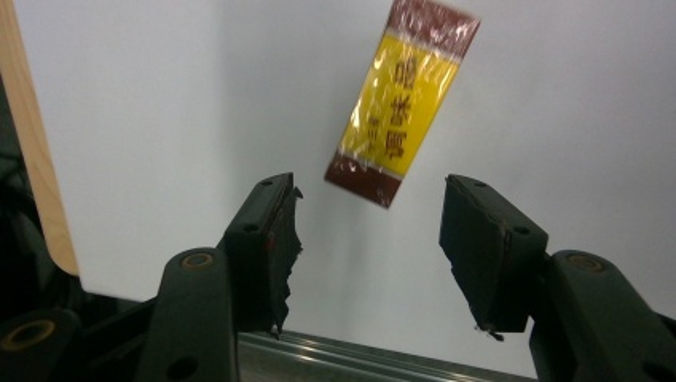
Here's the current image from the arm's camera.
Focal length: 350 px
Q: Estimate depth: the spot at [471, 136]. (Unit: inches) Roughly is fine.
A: 8 in.
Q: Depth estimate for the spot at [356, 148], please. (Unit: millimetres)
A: 109 mm.
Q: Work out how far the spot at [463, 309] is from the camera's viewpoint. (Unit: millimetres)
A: 254 mm.
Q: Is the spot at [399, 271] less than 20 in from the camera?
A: Yes.
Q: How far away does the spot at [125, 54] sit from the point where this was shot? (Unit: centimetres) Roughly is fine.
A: 26 cm.
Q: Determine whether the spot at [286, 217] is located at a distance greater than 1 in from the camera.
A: Yes.
